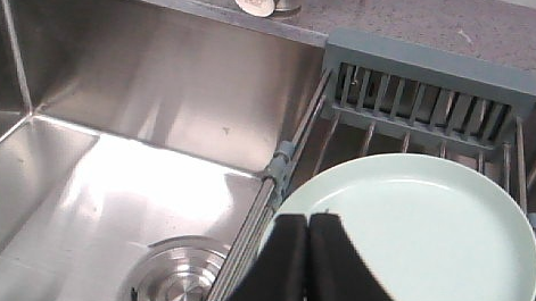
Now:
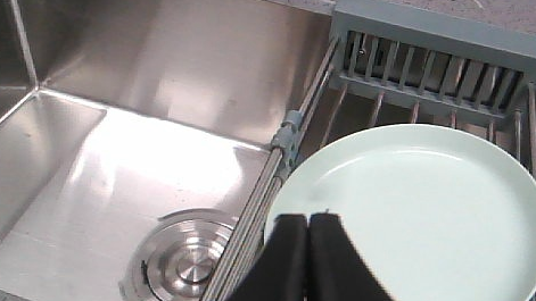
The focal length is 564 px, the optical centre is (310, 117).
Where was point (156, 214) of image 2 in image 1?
[147, 240]
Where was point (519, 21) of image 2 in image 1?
[507, 55]
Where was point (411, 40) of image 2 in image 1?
[402, 73]
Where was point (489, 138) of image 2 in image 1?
[479, 168]
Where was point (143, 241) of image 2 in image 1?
[134, 268]
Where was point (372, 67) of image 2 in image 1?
[364, 98]
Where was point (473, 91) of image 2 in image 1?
[463, 123]
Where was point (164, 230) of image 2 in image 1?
[154, 257]
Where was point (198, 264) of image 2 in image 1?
[188, 292]
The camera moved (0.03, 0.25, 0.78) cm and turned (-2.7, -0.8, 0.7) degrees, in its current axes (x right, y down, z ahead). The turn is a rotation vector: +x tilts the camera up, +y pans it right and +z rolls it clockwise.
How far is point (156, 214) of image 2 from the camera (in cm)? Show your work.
In image 1: (147, 240)
Lens distortion: small
Corrected for the turn = (147, 240) rotated by (2.7, 0.8, -0.7) degrees = (158, 214)
Shift in x = 158 − 156 = 2 px, too small to triangulate
Estimated depth ≈ 57.9 cm
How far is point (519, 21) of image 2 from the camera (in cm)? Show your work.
In image 1: (507, 55)
Lens distortion: small
Corrected for the turn = (507, 55) rotated by (2.7, 0.8, -0.7) degrees = (516, 25)
Shift in y = 25 − 21 = 4 px, too small to triangulate
Estimated depth ≈ 52.6 cm
